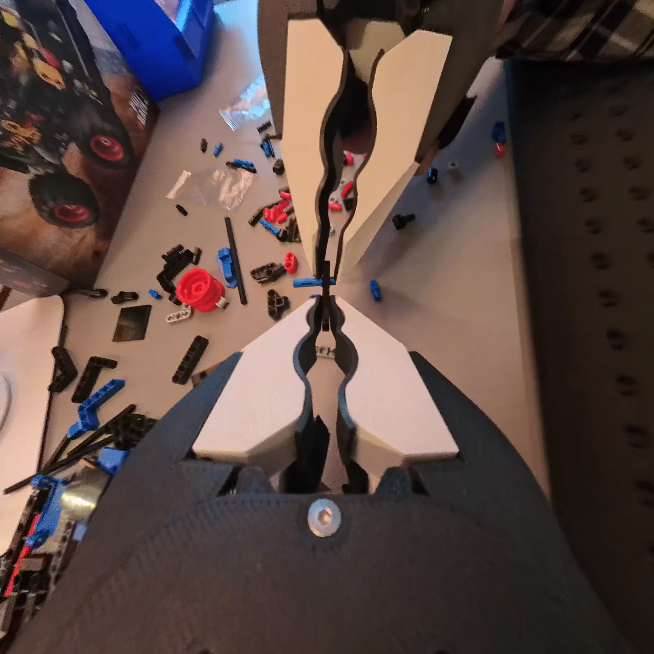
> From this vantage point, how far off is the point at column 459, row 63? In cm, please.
10.1 centimeters, roughly.
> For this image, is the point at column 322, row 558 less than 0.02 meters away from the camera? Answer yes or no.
no
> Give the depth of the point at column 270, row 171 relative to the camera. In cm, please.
Looks like 26.4 centimeters.
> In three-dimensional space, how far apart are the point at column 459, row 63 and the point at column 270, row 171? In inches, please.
Roughly 7.9 inches.
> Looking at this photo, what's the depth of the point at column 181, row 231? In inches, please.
Estimated at 10.6 inches.
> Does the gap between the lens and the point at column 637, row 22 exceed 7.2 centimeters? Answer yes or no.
yes
